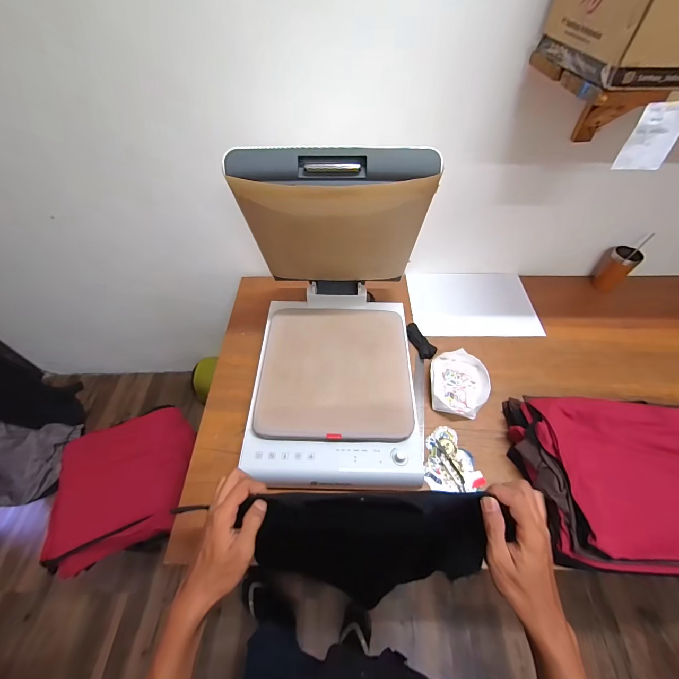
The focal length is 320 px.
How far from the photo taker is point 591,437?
0.74 m

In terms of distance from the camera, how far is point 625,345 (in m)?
0.98

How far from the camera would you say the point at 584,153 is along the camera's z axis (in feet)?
3.51

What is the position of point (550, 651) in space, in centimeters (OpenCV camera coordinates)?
(21.5, 31.7, 32.8)

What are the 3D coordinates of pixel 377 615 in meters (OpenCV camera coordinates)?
(0.146, 1.047, 1.228)

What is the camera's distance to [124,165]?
1.53 metres

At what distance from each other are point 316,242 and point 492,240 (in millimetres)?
836

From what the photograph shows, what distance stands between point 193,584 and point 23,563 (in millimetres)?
1639

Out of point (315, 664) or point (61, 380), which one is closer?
point (315, 664)

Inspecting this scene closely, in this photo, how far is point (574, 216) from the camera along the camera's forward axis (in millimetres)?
1197

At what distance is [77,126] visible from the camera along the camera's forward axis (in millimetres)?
1353

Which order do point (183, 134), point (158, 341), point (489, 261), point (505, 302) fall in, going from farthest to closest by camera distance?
point (158, 341), point (183, 134), point (489, 261), point (505, 302)

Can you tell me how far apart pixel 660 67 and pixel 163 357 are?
2211mm

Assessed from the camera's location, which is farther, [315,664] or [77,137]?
[77,137]

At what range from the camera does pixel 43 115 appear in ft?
4.18

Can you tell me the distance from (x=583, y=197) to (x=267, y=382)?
126.9 cm

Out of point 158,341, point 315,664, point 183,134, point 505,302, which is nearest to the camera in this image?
point 315,664

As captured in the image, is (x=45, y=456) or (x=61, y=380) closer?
(x=45, y=456)

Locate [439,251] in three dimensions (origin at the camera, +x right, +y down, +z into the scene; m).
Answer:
(0.418, -0.367, 1.350)

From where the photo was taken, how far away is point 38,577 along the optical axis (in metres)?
1.30

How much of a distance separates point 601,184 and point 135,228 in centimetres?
207.2

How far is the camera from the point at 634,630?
4.007 ft

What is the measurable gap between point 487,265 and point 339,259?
780mm
